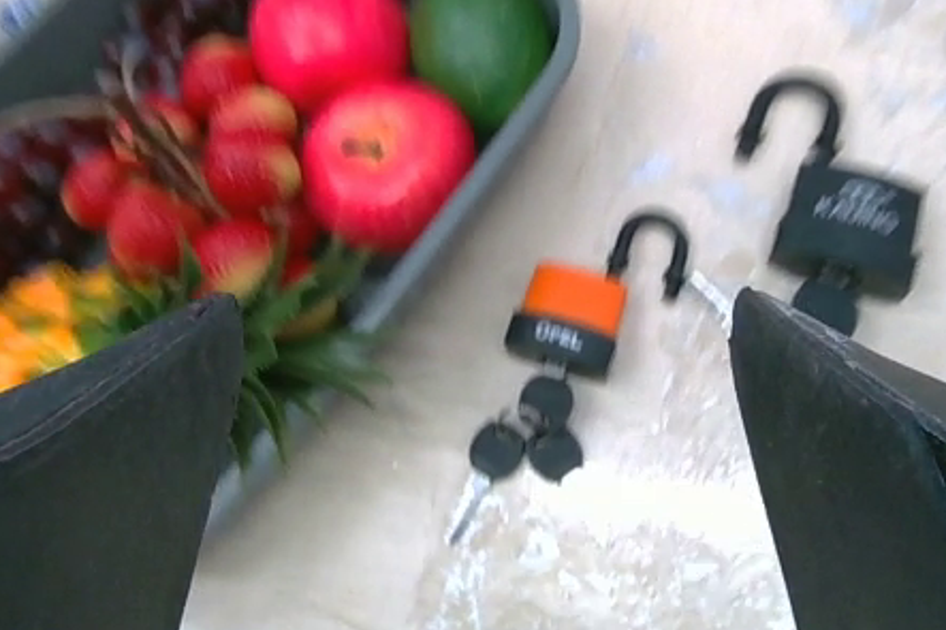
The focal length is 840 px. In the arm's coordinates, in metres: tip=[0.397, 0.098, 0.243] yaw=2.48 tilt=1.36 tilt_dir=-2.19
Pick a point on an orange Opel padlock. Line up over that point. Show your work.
Orange Opel padlock: pixel (566, 325)
Where the gripper would land: (584, 502)
Gap right in the image ≈ -0.002 m
Gap up in the image ≈ 0.067 m
Image right, in the arm's axes = (cos(yaw), sin(yaw)) = (cos(2.48), sin(2.48)) = (-0.789, 0.614)
Image up, in the arm's axes = (-sin(yaw), cos(yaw)) = (-0.614, -0.789)
Move = gap right × image right + gap up × image up = -0.002 × (-0.789, 0.614) + 0.067 × (-0.614, -0.789) = (-0.040, -0.054) m
Target = tip + move = (0.397, 0.098) + (-0.040, -0.054) = (0.357, 0.044) m
Distance to move = √((-0.040)² + (-0.054)²) = 0.067 m
Lined up already (within 0.02 m)? 0.067 ≥ 0.02, so no
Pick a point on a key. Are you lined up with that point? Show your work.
Key: pixel (500, 447)
Where the gripper would land: (584, 502)
Gap right in the image ≈ -0.034 m
Gap up in the image ≈ 0.022 m
Image right, in the arm's axes = (cos(yaw), sin(yaw)) = (cos(2.48), sin(2.48)) = (-0.789, 0.614)
Image up, in the arm's axes = (-sin(yaw), cos(yaw)) = (-0.614, -0.789)
Move = gap right × image right + gap up × image up = -0.034 × (-0.789, 0.614) + 0.022 × (-0.614, -0.789) = (0.013, -0.038) m
Target = tip + move = (0.397, 0.098) + (0.013, -0.038) = (0.410, 0.060) m
Distance to move = √(0.013² + (-0.038)²) = 0.040 m
Lined up (within 0.02 m)? 0.040 ≥ 0.02, so no
